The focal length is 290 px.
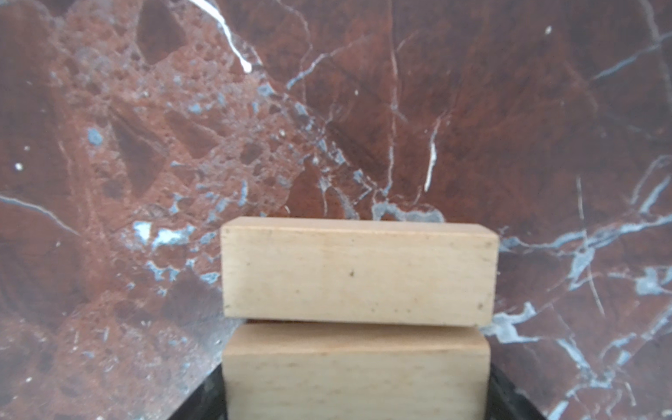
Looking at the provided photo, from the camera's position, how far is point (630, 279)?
0.291 feet

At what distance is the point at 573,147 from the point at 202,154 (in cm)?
11.3

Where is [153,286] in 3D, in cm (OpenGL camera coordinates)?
(-6.0, -2.4, -10.2)

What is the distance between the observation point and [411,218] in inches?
3.59

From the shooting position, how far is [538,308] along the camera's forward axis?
92 mm

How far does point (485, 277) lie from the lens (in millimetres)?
78

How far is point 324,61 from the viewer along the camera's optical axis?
0.09 m

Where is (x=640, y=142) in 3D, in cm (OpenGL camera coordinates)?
(9.2, 1.9, -8.3)

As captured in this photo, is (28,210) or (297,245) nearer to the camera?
(297,245)

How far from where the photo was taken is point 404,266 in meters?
0.08

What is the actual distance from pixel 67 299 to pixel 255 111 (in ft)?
0.29

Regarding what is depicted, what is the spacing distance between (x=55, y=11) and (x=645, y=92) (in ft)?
0.57

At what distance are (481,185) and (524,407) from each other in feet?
0.18

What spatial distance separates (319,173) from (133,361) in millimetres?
89

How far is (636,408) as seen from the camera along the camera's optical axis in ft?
0.31

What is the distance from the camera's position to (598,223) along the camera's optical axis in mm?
87

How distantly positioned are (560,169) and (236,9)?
106 mm

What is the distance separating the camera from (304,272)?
3.21 inches

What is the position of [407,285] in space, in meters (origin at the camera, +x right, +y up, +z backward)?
(0.020, -0.019, -0.080)
